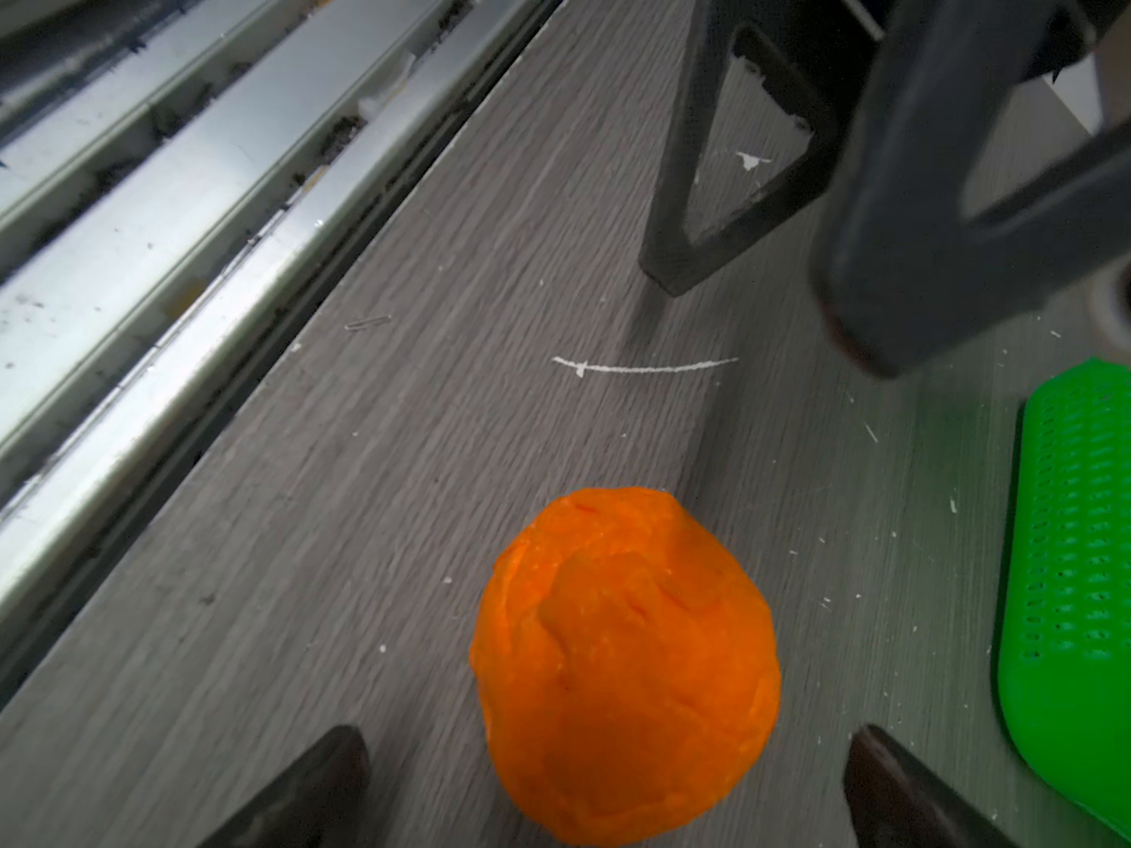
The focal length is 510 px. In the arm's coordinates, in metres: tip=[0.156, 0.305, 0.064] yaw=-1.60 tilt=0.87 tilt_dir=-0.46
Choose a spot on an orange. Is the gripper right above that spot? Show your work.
Orange: at (623, 651)
Going straight down, the gripper lands at: (617, 748)
Error right in the picture ≈ -0.004 m
Error up in the picture ≈ 0.017 m
Picture right, in the arm's axes = (cos(yaw), sin(yaw)) = (cos(-1.60), sin(-1.60)) = (-0.029, -1.000)
Picture up, in the arm's axes = (-sin(yaw), cos(yaw)) = (1.000, -0.029)
Move = error right × picture right + error up × picture up = -0.004 × (-0.029, -1.000) + 0.017 × (1.000, -0.029) = (0.017, 0.004) m
Target = tip + move = (0.156, 0.305) + (0.017, 0.004) = (0.173, 0.309) m
Length of the move = √(0.017² + 0.004²) = 0.017 m
Lined up (within 0.02 m)? 0.017 < 0.02, so yes
